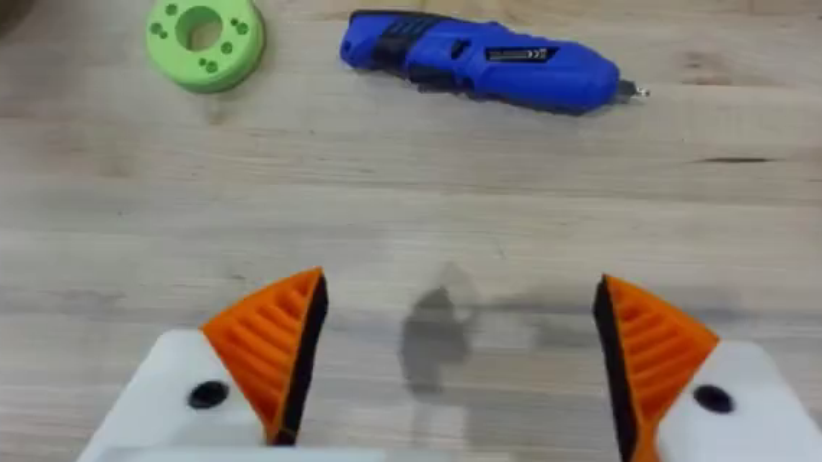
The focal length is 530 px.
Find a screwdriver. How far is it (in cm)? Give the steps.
Location: (479, 62)
Edges: (343, 36), (634, 86)
Size in the image = sqrt((634 - 343)^2 + (86 - 36)^2) = 295 px
True size: about 22.2 cm
Distance = focal length * true size / size in the image = 530 * 22.2 / 295 = 39.9 cm
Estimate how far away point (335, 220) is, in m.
0.409
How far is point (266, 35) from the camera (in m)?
0.429
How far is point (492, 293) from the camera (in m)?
0.396
